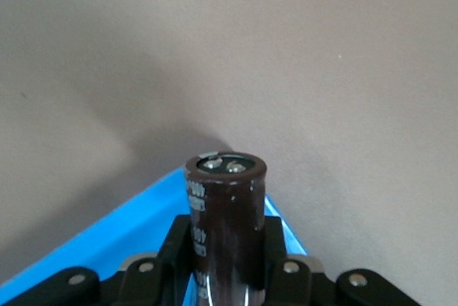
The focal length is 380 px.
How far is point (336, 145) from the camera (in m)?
0.256
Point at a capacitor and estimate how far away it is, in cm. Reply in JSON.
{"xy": [226, 245], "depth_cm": 12.9}
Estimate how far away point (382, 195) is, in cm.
26.6
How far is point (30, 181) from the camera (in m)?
0.231
